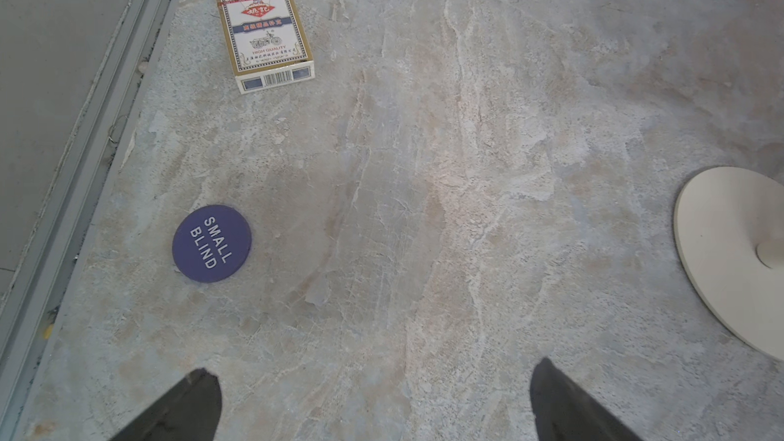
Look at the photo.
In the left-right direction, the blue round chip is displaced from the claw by 4 inches left.
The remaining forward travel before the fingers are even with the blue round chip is 5 inches.
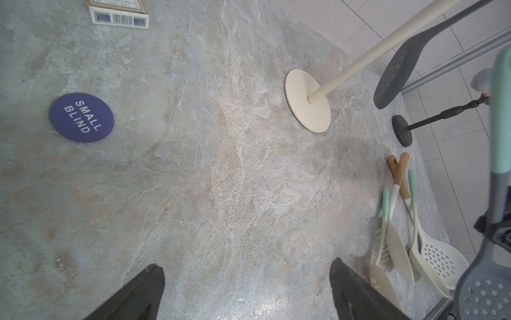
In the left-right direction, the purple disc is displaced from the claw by 6 inches left.
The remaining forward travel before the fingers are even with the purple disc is 4 inches.
